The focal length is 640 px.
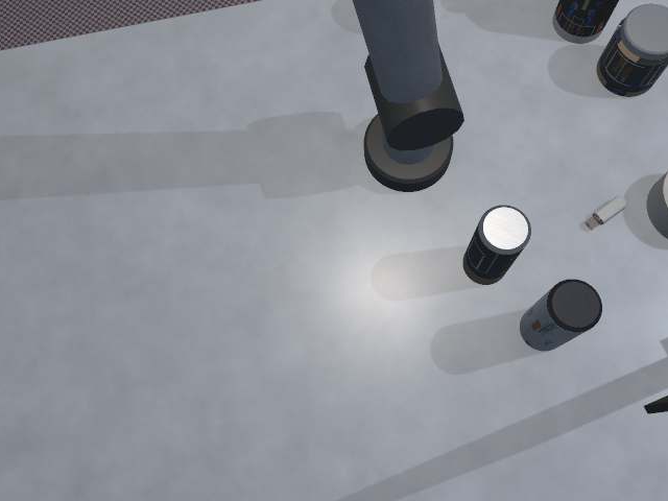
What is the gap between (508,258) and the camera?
64.9 centimetres

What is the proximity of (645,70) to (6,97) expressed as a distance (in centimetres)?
82.9

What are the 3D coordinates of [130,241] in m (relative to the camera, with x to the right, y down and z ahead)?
(-0.254, -0.011, 0.804)

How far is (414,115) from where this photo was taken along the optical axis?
627 millimetres

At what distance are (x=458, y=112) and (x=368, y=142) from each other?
16.5 cm

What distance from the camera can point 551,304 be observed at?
0.613m

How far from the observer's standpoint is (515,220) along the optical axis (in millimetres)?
639

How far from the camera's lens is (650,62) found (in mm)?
743

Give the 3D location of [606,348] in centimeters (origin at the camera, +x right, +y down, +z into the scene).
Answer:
(31.5, 11.2, 72.7)

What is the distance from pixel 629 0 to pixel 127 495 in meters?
0.895

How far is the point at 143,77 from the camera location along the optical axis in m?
0.874

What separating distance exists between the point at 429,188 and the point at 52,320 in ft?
1.607

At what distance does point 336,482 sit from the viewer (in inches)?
27.70

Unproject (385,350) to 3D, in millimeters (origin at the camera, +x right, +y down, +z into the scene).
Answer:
(61, 116, 743)

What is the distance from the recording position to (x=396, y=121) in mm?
639

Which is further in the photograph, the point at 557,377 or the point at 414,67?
the point at 557,377

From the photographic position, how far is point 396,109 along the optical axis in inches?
25.15

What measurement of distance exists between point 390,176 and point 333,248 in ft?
0.369

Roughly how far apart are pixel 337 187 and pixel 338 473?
1.124 feet
